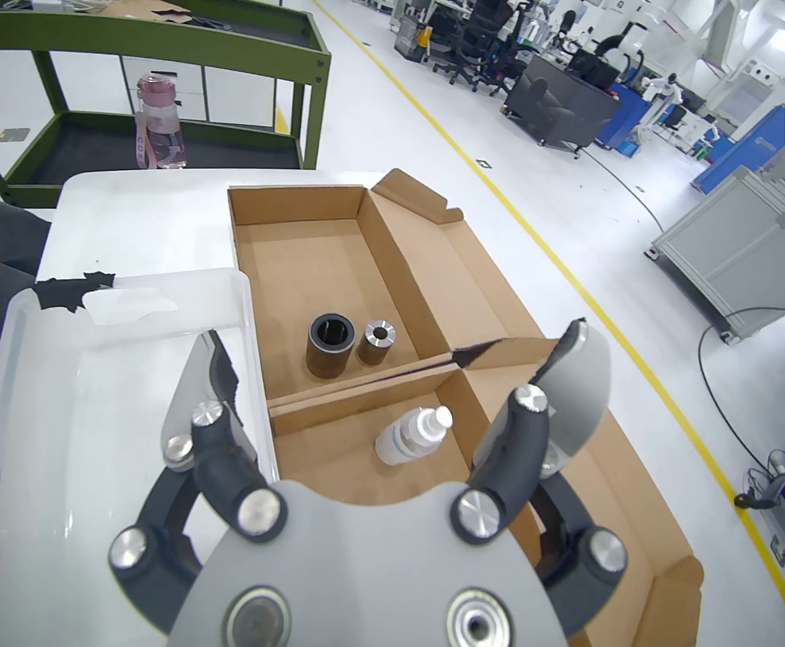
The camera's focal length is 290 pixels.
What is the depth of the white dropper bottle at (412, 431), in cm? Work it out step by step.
True size: about 4.3 cm
Edges: (402, 414), (427, 456)
Apparent size = sqrt((427 - 402)^2 + (456 - 414)^2) = 49 px
Distance from the camera = focal length * true size / apparent size = 290 * 4.3 / 49 = 25.4 cm
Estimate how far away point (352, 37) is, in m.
3.469
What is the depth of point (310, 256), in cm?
46.0
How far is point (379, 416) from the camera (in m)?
0.352
